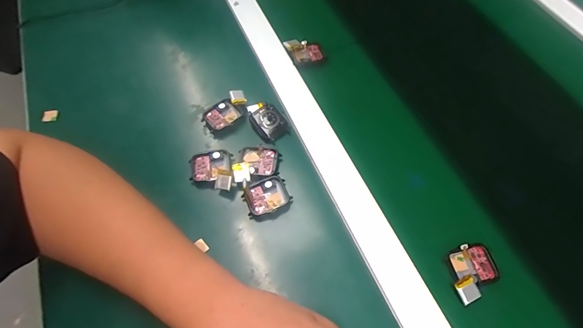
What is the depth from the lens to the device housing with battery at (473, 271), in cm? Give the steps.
Opposite edges: (455, 249), (480, 297)
Physical size across the view ≈ 5.2 cm
Size in the image = √((480 - 455)² + (297 - 249)²) = 54 px
Focal length ≈ 340 px
Distance = focal length × physical size / size in the image = 340 × 5.2 / 54 = 32.7 cm
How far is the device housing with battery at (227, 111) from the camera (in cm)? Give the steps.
Opposite edges: (207, 127), (244, 96)
Physical size across the view ≈ 5.8 cm
Size in the image = √((244 - 207)² + (127 - 96)²) = 48 px
Distance = focal length × physical size / size in the image = 340 × 5.8 / 48 = 41.1 cm
